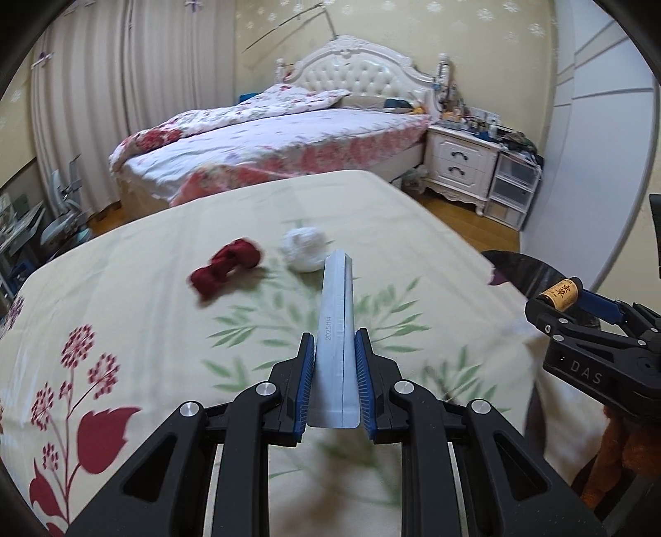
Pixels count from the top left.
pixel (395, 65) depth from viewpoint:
1.534 m
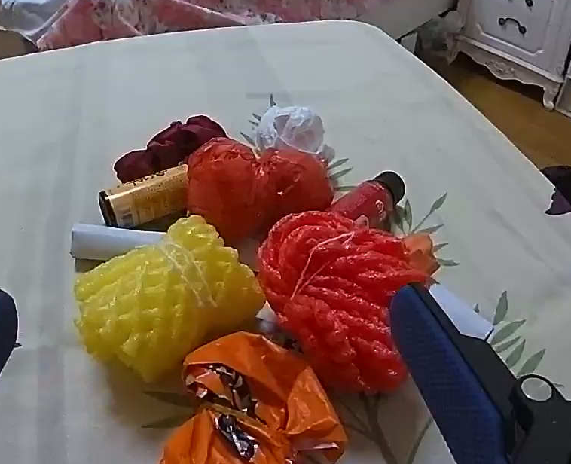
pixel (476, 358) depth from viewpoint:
0.085 m
